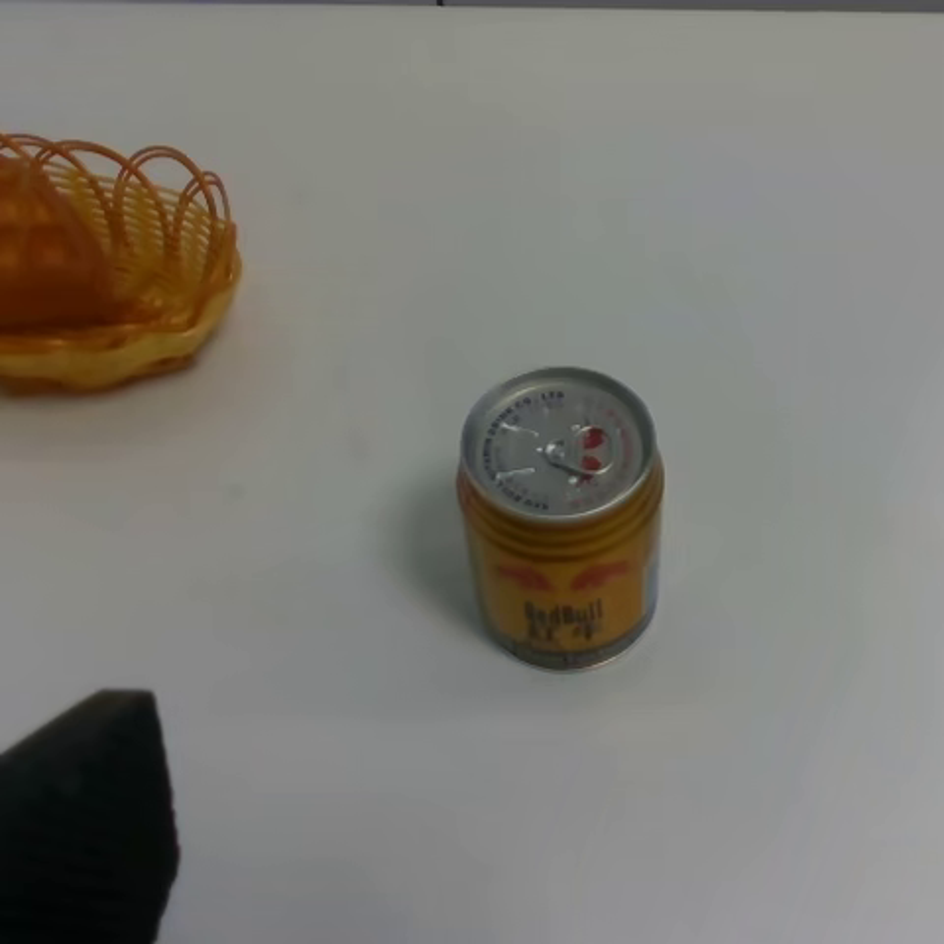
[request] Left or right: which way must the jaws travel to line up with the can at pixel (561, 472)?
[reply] left
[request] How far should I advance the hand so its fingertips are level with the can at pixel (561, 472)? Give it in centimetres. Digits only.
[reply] 23.0
